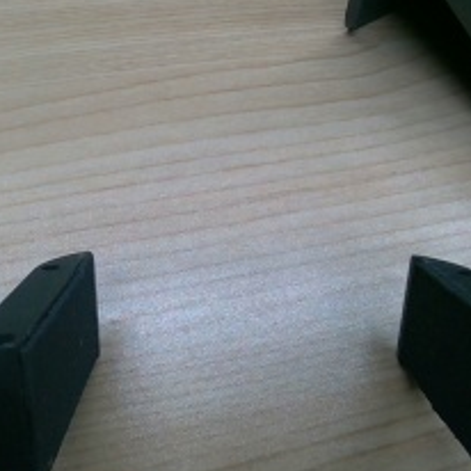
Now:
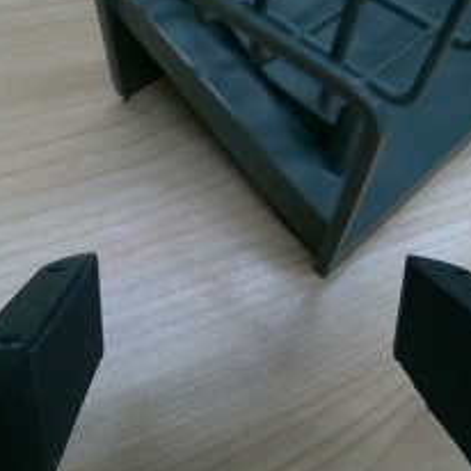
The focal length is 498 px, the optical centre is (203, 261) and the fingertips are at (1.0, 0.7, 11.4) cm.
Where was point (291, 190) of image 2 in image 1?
out of view
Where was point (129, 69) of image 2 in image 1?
out of view
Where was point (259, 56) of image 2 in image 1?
out of view
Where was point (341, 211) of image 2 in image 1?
out of view
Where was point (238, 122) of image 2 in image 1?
out of view
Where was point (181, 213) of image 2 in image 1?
[423, 148]
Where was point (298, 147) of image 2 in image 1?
out of view
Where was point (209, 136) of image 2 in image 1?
[452, 73]
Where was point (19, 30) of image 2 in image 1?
out of view
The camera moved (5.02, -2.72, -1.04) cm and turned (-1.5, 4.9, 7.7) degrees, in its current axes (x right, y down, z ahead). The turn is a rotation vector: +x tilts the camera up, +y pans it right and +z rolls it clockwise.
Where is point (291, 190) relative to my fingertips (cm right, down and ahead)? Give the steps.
Same point in image 1: out of view, so can't triangulate
Depth by eye ≈ 13.0 cm
Right of the camera = (x − centre x) × depth ÷ focal length = (291 − 203) × 13.0 ÷ 498 = 2.3 cm
Down from the camera = (y − centre y) × depth ÷ focal length = (190 − 261) × 13.0 ÷ 498 = -1.9 cm
From the fingertips = (right, down, depth) − fingertips = (2.3, -1.9, 13.0) − (1.0, 0.7, 11.4) = (1.3, -2.6, 1.6) cm
Between the fingers? no
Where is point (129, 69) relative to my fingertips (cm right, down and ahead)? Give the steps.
Same point in image 1: out of view, so can't triangulate
Depth by eye ≈ 16.0 cm
Right of the camera = (x − centre x) × depth ÷ focal length = (129 − 203) × 16.0 ÷ 498 = -2.4 cm
Down from the camera = (y − centre y) × depth ÷ focal length = (69 − 261) × 16.0 ÷ 498 = -6.2 cm
From the fingertips = (right, down, depth) − fingertips = (-2.4, -6.2, 16.0) − (1.0, 0.7, 11.4) = (-3.4, -6.9, 4.6) cm
Between the fingers? no
